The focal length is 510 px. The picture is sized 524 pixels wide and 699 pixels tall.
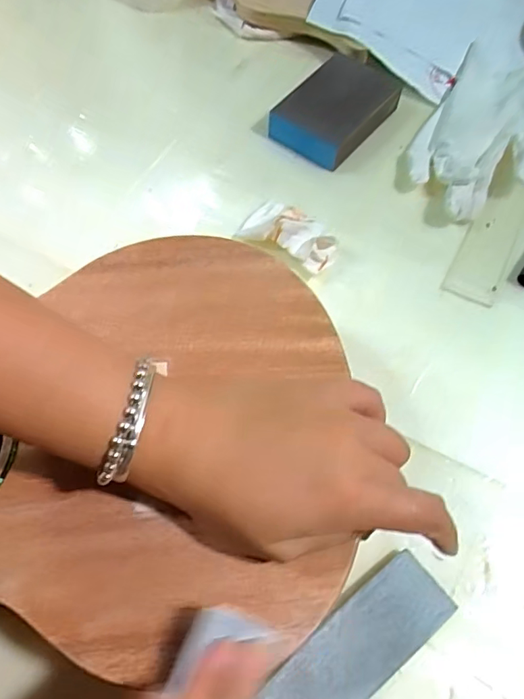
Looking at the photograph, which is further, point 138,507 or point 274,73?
point 274,73

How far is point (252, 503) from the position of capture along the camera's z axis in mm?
205

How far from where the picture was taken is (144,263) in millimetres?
299

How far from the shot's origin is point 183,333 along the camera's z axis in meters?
0.281

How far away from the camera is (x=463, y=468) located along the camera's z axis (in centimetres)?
32.7

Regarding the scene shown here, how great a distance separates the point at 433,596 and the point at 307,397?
0.499 ft

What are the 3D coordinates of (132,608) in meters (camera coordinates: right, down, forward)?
(-0.058, 0.115, 0.222)

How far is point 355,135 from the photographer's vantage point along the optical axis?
0.437 metres

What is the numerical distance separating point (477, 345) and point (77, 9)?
0.566m

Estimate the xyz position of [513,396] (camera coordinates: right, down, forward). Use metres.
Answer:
(0.169, 0.032, 0.349)

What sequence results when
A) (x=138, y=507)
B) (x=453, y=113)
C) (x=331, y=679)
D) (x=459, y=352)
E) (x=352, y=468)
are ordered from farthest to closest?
(x=453, y=113), (x=459, y=352), (x=331, y=679), (x=138, y=507), (x=352, y=468)

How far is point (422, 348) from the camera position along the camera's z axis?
37.0cm

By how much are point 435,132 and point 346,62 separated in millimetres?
104

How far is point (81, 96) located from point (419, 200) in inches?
15.61

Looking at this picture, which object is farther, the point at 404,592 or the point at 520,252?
the point at 520,252

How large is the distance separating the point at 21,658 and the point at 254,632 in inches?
6.15

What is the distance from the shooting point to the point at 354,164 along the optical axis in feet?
1.472

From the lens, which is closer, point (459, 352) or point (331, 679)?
point (331, 679)

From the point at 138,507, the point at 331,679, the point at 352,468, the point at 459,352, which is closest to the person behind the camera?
the point at 352,468

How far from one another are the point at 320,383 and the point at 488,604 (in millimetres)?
172

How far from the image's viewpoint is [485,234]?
0.405m

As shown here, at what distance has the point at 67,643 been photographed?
215 millimetres

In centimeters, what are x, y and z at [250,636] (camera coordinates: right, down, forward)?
(-0.5, 12.4, 21.4)
